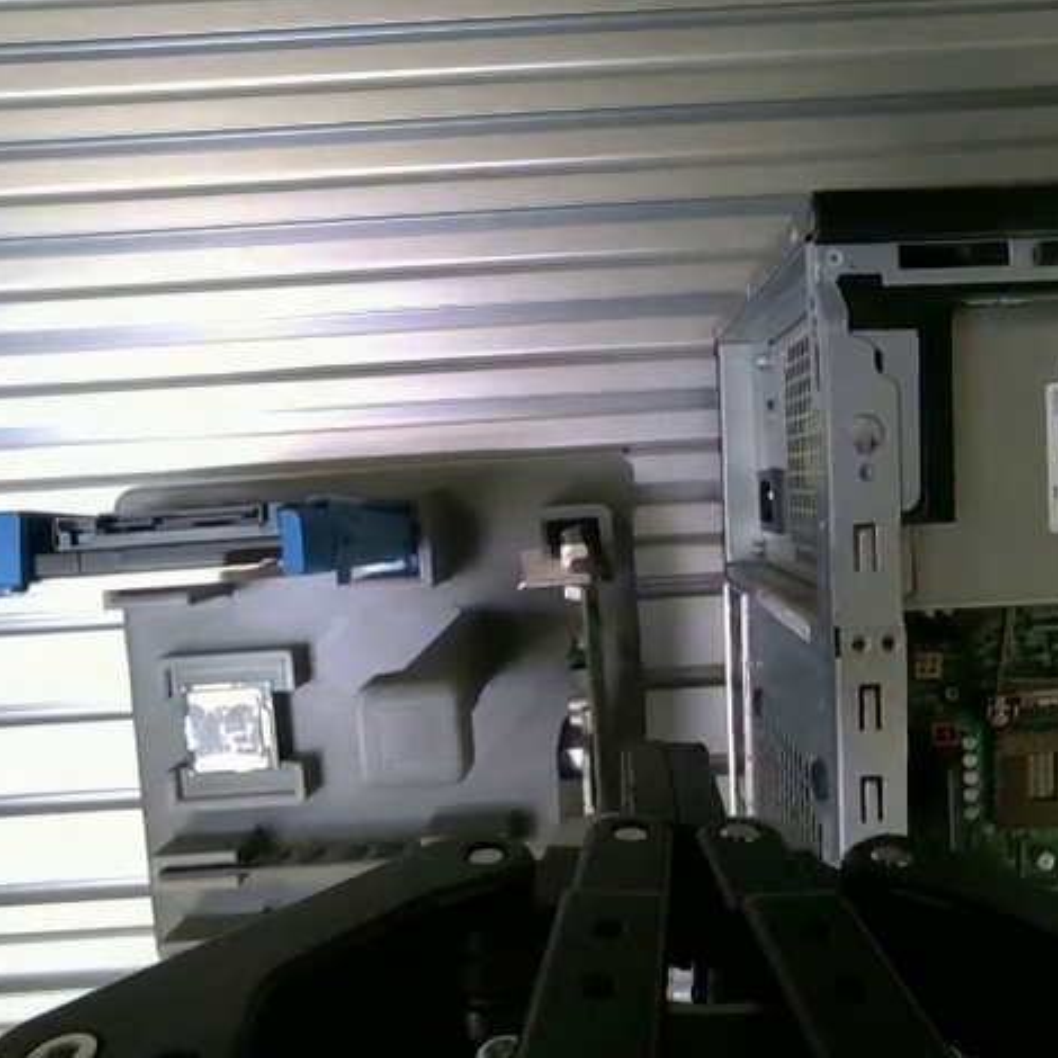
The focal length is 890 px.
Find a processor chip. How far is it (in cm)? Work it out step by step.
Pixel: (228, 714)
Endpoints: (185, 730), (272, 725)
Size in the image = √((272 - 185)² + (730 - 725)²) = 87 px
Physical size ≈ 3.6 cm
Distance from the camera = focal length × physical size / size in the image = 890 × 3.6 / 87 = 36.8 cm
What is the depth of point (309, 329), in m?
0.37
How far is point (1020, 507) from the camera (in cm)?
22.4
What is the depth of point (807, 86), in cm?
37.0
